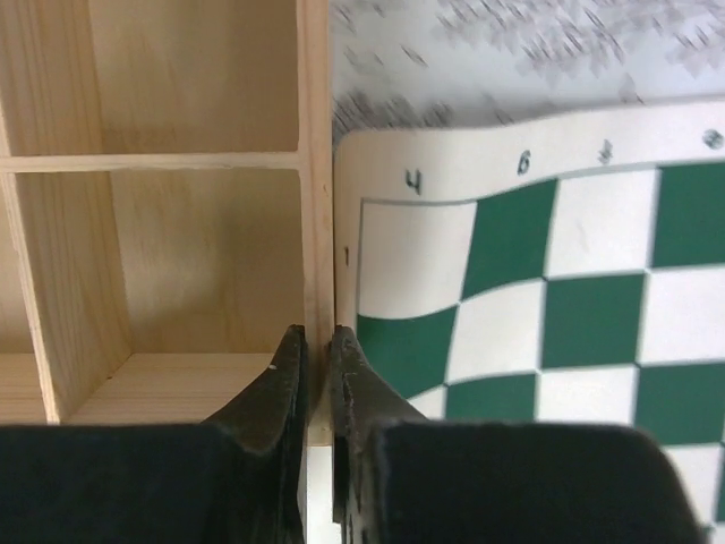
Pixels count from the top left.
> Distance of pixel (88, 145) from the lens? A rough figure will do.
15 cm
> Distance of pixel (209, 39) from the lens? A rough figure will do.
15 cm
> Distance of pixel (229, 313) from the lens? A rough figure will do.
18 cm
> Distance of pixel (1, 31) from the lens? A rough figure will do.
11 cm
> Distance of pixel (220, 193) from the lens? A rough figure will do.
17 cm
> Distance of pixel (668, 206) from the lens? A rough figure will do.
18 cm
